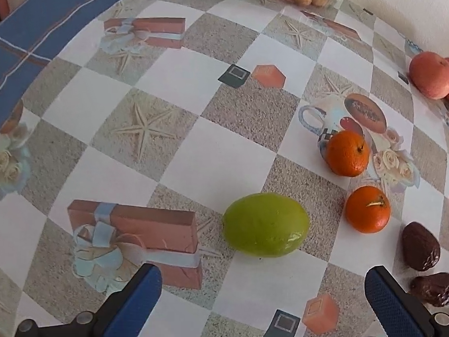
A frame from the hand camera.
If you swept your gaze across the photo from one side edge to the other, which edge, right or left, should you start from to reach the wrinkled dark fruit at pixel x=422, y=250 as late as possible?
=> left
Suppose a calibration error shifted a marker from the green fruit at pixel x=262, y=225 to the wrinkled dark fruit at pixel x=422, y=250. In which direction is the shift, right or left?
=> right
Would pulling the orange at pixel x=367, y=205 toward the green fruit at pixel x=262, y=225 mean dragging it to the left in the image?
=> yes
